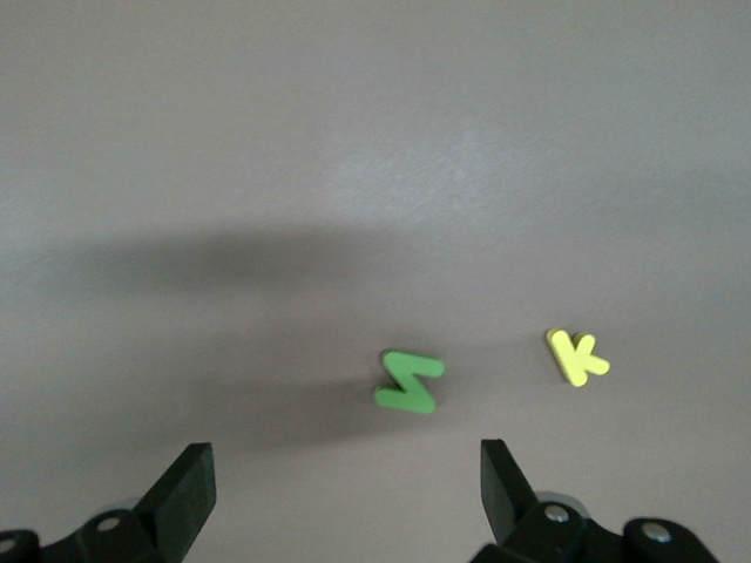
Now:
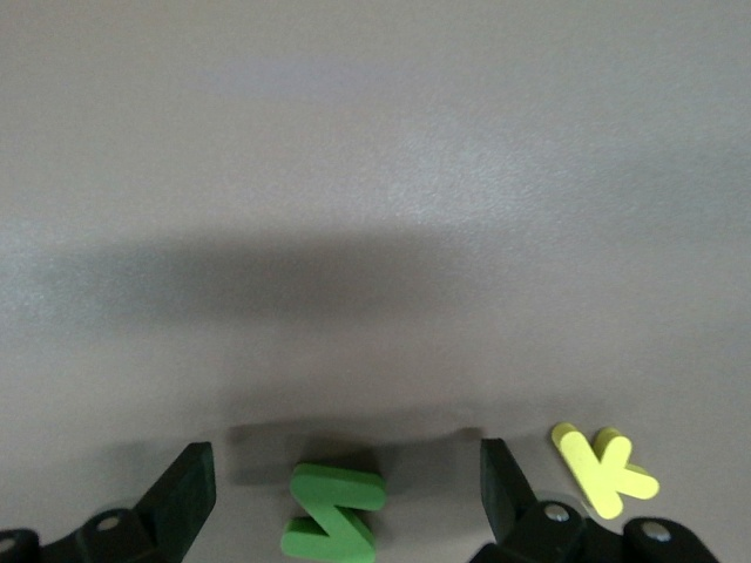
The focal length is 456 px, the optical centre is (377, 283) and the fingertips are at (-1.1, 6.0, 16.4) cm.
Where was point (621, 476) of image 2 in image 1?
[587, 360]
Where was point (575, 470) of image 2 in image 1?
[559, 356]
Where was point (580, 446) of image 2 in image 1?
[563, 340]
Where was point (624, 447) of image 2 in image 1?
[591, 341]
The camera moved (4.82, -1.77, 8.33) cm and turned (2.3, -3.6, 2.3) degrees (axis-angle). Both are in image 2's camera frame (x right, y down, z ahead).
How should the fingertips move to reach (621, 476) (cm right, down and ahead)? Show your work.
Same point in image 1: (587, 360)
Lens distortion: small
Without the rotation = (587, 360) rotated by (-2.3, 3.6, -2.3) degrees = (628, 372)
Parallax in y = 372 − 476 = -104 px
Pixels from centre = 372 − 283 = 89 px
Depth = (focal length × move down − pixels from centre × move ahead) / parallax = (456 × (-1.77) − 89 × 8.33) / (-104) = (-807.12 − 741.37) / (-104) = -1548.49 / (-104) = 14.9 cm
Right of the camera ≈ 8.1 cm
Down from the camera ≈ 6.4 cm
Offset = (right, down, depth) − fingertips = (8.1, 6.4, 14.9) − (-1.1, 6.0, 16.4) = (9.2, 0.4, -1.5) cm
Between the fingers? no
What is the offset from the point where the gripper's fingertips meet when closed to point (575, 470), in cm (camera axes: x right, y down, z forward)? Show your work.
Same point in image 1: (559, 356)
Lens distortion: small
Without the rotation = (559, 356) rotated by (-2.3, 3.6, -2.3) degrees = (598, 369)
Parallax in y = 369 − 470 = -101 px
Pixels from centre = 369 − 283 = 86 px
Depth = (focal length × move down − pixels from centre × move ahead) / parallax = (456 × (-1.77) − 86 × 8.33) / (-101) = (-807.12 − 716.38) / (-101) = -1523.5 / (-101) = 15.1 cm
Right of the camera = (x − centre x) × depth / focal length = (575 − 377) × 15.1 / 456 = 6.6 cm
Down from the camera = (y − centre y) × depth / focal length = (470 − 283) × 15.1 / 456 = 6.2 cm
Offset = (right, down, depth) − fingertips = (6.6, 6.2, 15.1) − (-1.1, 6.0, 16.4) = (7.7, 0.2, -1.3) cm
Between the fingers? no
